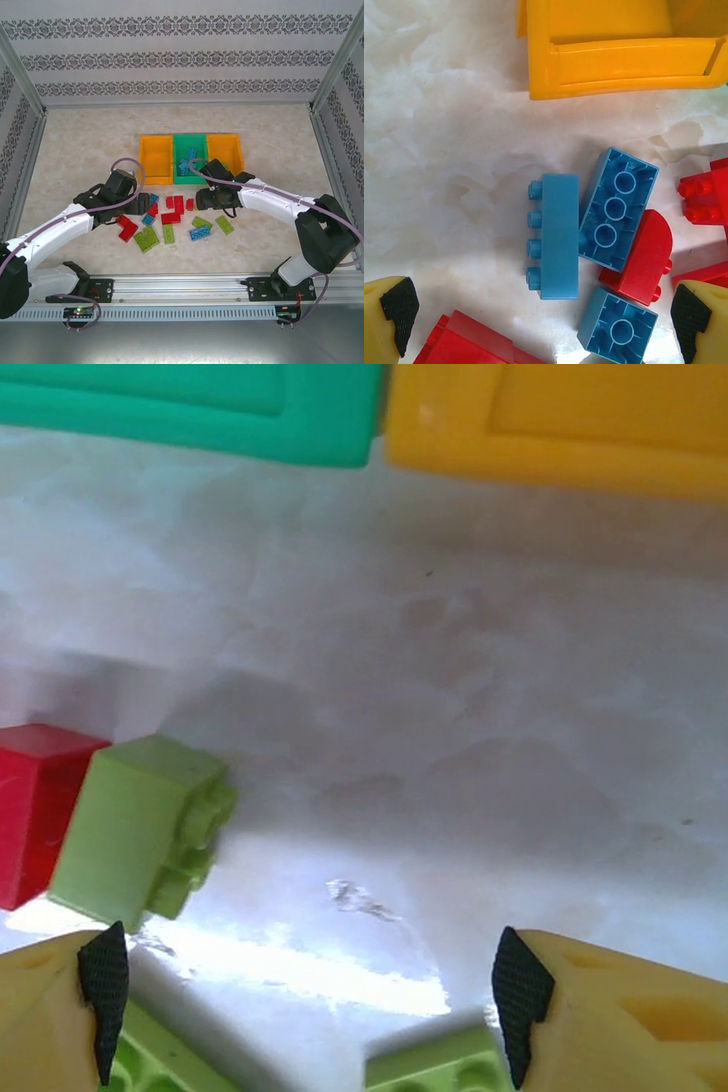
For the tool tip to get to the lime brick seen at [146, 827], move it 1.2 inches left, 0.3 inches up and 1.0 inches forward.
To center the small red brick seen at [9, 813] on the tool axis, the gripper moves 2.3 inches left and 0.4 inches up.
